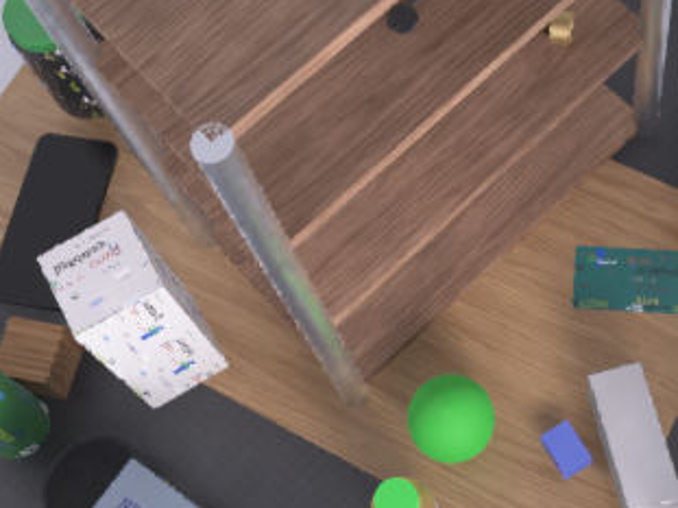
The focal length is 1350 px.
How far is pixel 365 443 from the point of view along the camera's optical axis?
1.076 m

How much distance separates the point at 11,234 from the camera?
1184 millimetres

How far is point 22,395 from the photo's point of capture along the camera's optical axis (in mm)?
1071

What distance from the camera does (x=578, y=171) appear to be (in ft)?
3.655

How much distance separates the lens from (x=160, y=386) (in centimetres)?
108.2

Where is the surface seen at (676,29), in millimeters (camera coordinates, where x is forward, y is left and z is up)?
(1161, -297, 197)

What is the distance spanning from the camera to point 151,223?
1175 mm

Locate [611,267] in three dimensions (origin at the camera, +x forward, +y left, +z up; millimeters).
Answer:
(1092, -222, -11)

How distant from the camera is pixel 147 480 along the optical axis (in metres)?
0.949

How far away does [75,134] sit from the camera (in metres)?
1.220

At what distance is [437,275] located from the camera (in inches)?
43.38

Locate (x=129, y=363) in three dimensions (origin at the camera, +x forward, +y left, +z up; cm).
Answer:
(101.6, 15.3, -7.9)
